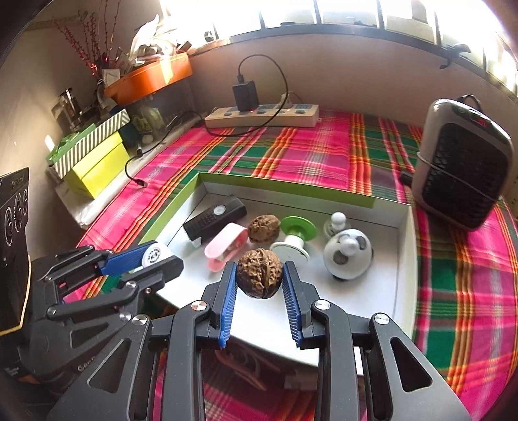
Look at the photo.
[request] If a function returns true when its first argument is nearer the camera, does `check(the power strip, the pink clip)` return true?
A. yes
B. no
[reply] B
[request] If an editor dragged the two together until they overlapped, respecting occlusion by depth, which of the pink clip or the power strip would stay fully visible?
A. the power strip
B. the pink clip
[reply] B
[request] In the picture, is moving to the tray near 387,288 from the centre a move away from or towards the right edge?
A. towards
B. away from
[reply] A
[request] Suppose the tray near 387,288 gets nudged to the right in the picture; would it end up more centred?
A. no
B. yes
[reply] A
